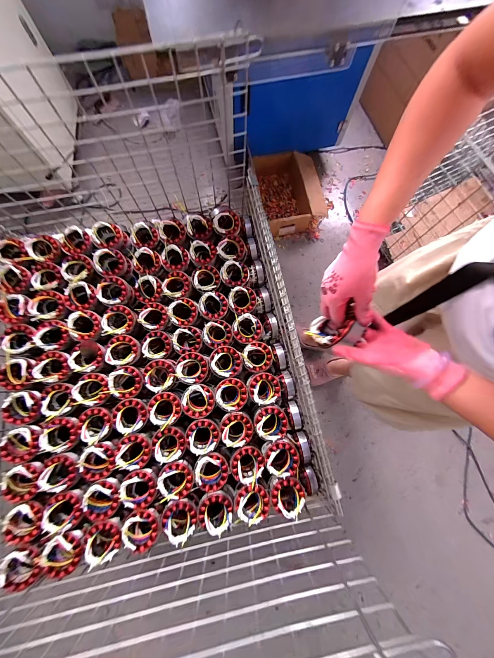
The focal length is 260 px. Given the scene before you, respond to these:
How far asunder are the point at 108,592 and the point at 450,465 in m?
1.257

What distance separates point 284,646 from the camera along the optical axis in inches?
13.48

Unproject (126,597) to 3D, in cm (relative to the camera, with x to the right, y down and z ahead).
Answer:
(-22.4, 50.1, 48.9)

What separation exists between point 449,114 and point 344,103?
3.514 feet

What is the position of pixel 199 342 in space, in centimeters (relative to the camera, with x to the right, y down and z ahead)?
(-14.0, 4.0, 76.9)

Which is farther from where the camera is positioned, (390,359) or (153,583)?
(153,583)

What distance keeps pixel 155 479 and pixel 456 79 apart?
0.860 meters

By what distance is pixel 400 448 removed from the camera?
1.107 metres

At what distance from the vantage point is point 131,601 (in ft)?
1.570

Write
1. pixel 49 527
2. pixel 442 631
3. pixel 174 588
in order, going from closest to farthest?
pixel 174 588 < pixel 49 527 < pixel 442 631

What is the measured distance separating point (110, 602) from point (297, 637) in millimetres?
360

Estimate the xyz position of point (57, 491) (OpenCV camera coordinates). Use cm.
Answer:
(-45.0, 38.5, 62.5)

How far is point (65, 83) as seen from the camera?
0.484 m

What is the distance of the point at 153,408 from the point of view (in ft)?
2.223

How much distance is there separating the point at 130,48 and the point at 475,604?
1.936 metres

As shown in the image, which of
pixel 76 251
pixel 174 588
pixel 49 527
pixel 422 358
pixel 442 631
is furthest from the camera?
pixel 442 631

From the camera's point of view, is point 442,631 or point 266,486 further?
point 442,631

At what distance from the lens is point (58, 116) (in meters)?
0.526

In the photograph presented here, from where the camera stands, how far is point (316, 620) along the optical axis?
36.9 cm

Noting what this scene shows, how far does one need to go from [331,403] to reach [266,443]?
0.539 m

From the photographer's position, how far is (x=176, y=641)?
38.4 cm

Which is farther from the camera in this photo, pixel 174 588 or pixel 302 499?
pixel 302 499

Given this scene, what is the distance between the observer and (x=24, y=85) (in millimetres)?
472
